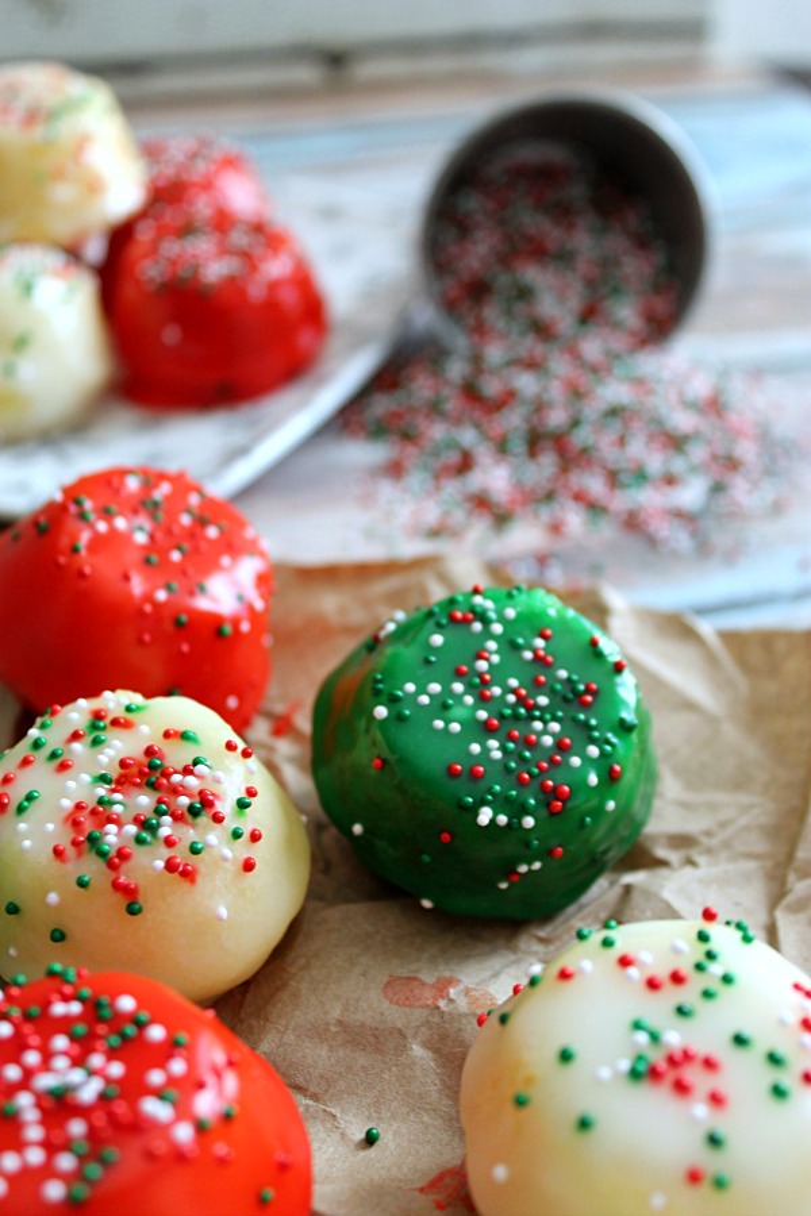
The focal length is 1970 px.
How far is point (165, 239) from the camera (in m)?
0.356
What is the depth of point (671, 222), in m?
0.391
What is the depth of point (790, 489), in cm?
35.3
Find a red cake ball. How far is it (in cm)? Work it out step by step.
Position in the image: (208, 308)
Edge pixels: (106, 292), (325, 324)
Size in pixels = √((325 - 106)² + (324 - 292)²) = 221 px
Real size ≈ 4.0 cm
Depth = focal length × real size / size in pixels = 1970 × 4.0 / 221 = 35.7 cm
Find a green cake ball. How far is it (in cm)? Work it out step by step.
Position in the image: (485, 754)
Edge pixels: (315, 708), (653, 795)
Size in pixels = √((653 - 315)² + (795 - 708)²) = 349 px
Real size ≈ 4.7 cm
Depth = focal length × real size / size in pixels = 1970 × 4.7 / 349 = 26.5 cm
